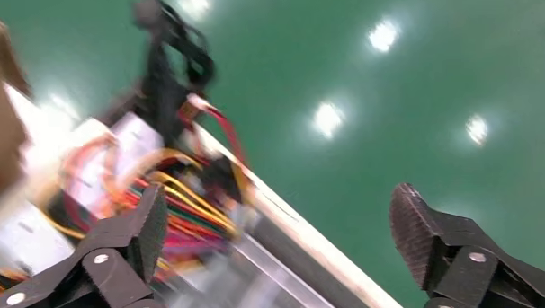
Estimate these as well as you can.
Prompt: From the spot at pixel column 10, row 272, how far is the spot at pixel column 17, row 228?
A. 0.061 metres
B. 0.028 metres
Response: B

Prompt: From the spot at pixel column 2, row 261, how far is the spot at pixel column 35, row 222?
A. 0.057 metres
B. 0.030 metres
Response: B

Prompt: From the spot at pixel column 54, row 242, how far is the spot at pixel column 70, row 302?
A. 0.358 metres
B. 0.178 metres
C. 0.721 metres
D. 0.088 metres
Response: B

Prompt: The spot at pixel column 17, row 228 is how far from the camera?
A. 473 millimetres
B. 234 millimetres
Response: B

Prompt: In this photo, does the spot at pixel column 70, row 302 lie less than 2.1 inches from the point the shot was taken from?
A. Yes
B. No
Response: B

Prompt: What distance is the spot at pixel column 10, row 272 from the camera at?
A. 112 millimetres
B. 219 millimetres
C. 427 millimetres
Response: B

